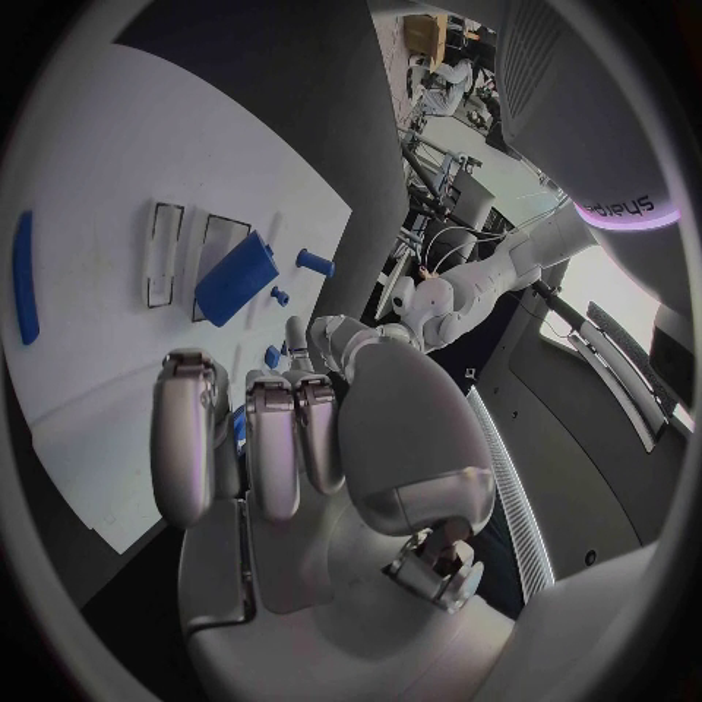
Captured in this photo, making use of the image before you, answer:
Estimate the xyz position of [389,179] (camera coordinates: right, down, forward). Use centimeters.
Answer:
(9.5, -29.8, 36.0)

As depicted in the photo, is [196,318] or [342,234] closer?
[196,318]

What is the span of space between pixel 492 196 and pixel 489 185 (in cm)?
159.0

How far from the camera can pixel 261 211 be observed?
14.9 centimetres

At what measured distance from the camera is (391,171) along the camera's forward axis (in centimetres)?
34.7

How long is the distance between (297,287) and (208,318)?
0.491 feet

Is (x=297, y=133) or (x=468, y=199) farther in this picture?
(x=468, y=199)

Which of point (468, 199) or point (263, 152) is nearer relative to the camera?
point (263, 152)

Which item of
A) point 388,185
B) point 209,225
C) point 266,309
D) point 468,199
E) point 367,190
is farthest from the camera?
point 468,199

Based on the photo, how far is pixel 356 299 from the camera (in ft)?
1.94

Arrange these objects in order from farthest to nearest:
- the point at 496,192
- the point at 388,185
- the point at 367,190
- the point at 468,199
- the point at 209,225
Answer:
1. the point at 496,192
2. the point at 468,199
3. the point at 388,185
4. the point at 367,190
5. the point at 209,225

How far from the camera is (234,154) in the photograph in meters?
0.10

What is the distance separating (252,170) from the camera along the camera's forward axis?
11.9 centimetres

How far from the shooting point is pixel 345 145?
0.20 m

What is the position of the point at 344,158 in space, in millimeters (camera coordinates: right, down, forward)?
(-2, -202, 212)

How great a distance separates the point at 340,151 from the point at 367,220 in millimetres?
189

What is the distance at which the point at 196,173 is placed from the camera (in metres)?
0.08

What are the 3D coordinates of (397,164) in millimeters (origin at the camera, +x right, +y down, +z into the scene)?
(112, -327, 351)

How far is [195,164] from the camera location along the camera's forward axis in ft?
0.26

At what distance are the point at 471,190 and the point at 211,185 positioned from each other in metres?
1.67

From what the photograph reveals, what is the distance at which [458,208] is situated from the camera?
1.20 metres

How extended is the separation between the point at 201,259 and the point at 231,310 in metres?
0.04

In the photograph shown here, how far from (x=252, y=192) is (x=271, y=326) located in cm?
14.4
